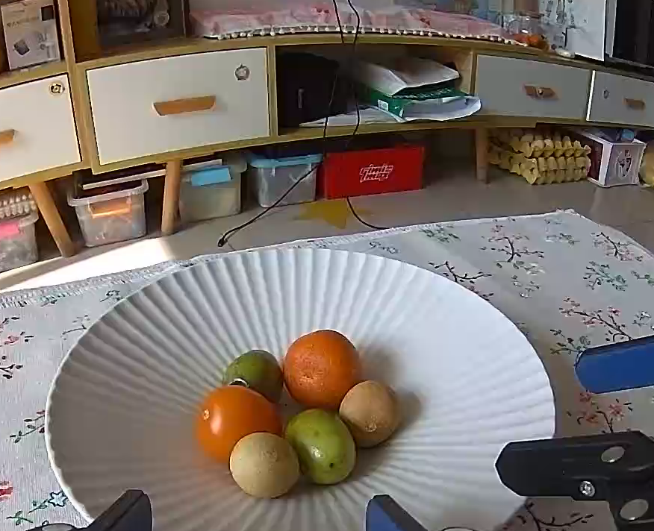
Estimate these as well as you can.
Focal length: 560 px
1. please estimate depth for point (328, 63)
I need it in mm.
1212 mm from the camera.
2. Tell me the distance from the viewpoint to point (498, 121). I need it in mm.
Its depth is about 1407 mm.
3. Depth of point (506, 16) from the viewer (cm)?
Roughly 151.9 cm.
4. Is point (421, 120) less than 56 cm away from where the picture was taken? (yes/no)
No
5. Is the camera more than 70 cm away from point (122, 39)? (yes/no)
Yes
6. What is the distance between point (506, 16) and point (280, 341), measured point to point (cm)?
My estimate is 159.1 cm.
